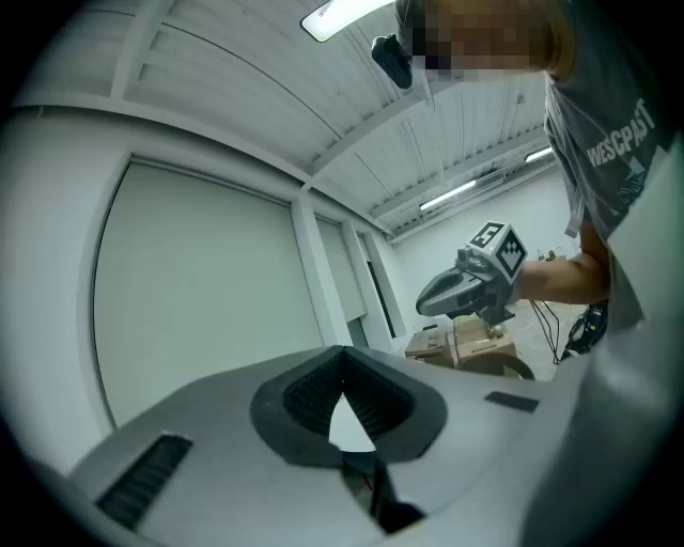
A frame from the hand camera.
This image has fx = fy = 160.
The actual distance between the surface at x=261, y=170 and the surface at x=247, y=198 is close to 0.9 feet.
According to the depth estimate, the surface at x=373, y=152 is 5.5 feet from the camera.
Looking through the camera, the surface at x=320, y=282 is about 4.6 feet away.
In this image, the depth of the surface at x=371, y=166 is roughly 6.2 feet.
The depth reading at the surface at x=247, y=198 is 4.1 feet.
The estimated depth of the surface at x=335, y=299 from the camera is 4.8 feet.
